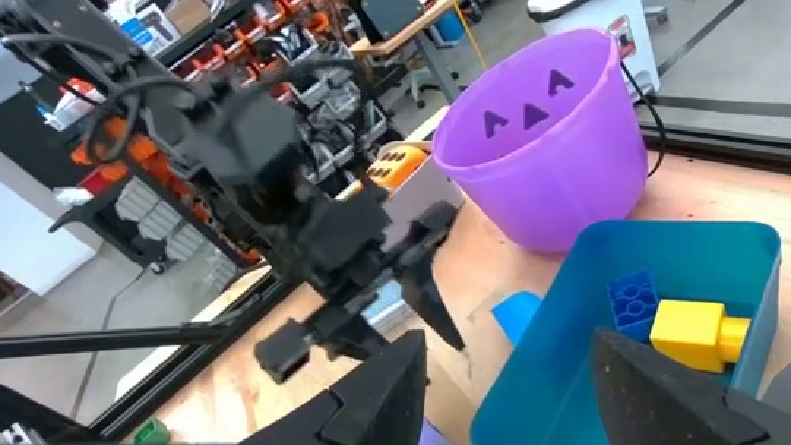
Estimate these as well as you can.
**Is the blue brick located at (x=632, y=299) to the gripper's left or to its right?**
Right

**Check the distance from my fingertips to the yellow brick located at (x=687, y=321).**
0.215 metres

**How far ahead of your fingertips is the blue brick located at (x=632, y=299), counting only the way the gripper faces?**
0.202 metres

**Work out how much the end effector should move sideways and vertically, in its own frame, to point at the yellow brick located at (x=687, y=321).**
Right: 0.125 metres, down: 0.075 metres

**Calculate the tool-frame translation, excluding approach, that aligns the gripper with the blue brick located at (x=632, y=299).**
Right: 0.107 metres, down: 0.080 metres

